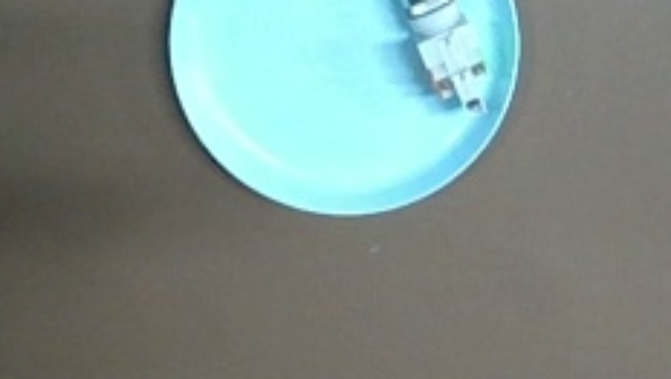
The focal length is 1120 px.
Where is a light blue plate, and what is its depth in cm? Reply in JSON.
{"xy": [299, 73], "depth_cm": 60.8}
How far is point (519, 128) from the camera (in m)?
0.620
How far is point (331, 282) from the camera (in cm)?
64.0
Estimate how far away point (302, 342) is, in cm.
64.9
